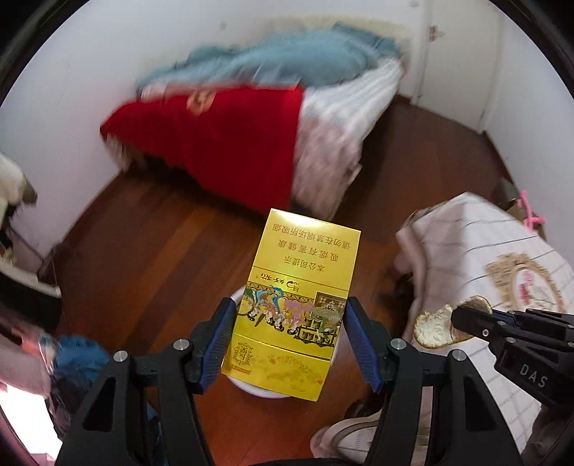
How far is the wooden floor at (x=150, y=251) from me, looking through this camera? -> Around 85.1 cm
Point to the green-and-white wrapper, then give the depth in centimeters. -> Green-and-white wrapper not visible
Point to a yellow cigarette box, then give the depth in centimeters. -> (x=300, y=304), 10.4 cm
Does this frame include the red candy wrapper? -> Nope
